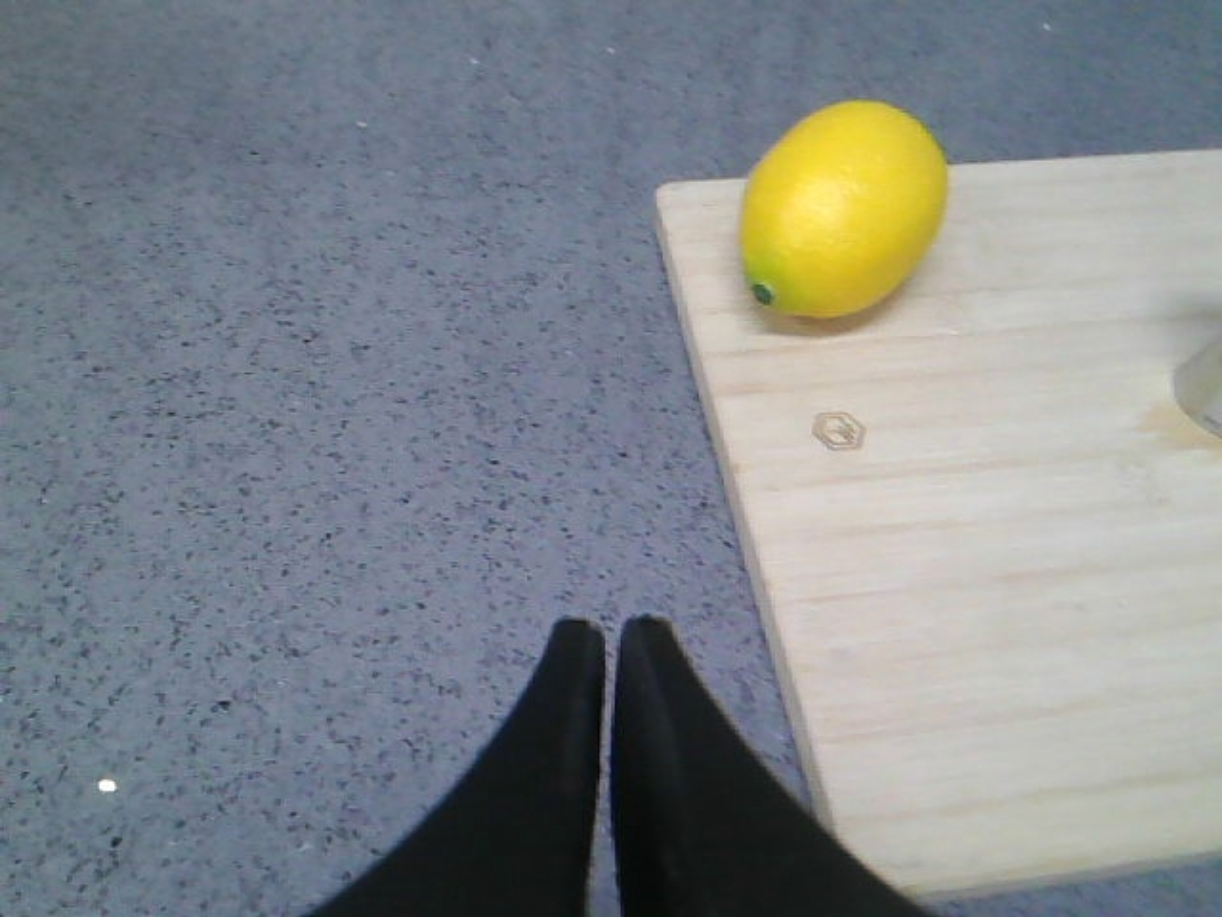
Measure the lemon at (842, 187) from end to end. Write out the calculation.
True size: about 7.3 cm
Edge pixels: (842, 102), (842, 314)
Apparent size = 314 - 102 = 212 px
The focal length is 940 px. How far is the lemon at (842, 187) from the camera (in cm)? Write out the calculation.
Distance = focal length * true size / apparent size = 940 * 7.3 / 212 = 32.4 cm
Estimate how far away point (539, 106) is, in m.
0.47
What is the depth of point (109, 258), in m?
0.39
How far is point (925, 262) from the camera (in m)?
0.38
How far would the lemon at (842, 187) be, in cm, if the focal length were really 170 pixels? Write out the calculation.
Distance = focal length * true size / apparent size = 170 * 7.3 / 212 = 5.9 cm
